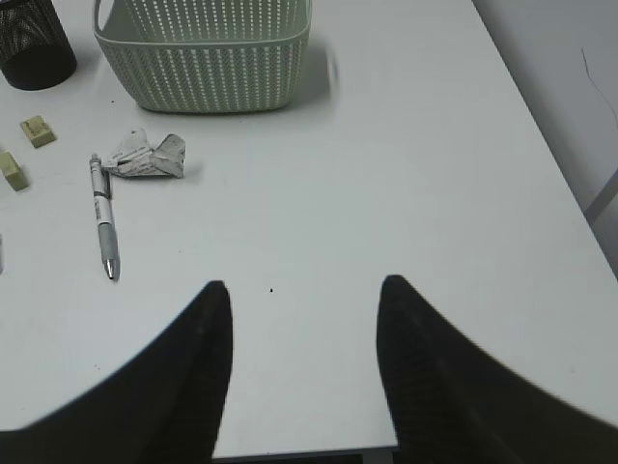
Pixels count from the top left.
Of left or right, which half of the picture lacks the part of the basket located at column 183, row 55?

Right.

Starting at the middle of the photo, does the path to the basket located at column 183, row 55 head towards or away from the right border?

Away from.

